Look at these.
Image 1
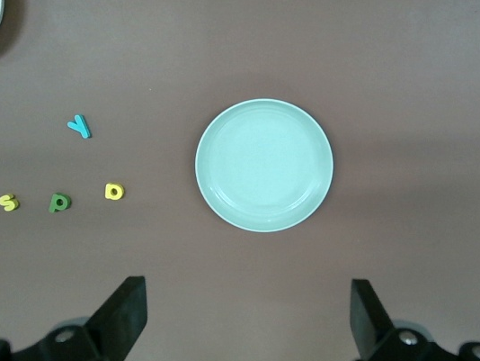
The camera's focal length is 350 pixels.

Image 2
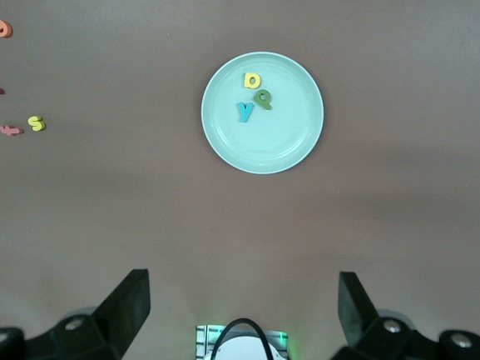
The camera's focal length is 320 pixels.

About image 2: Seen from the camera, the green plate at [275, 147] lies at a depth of 0.56 m.
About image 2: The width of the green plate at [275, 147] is 0.20 m.
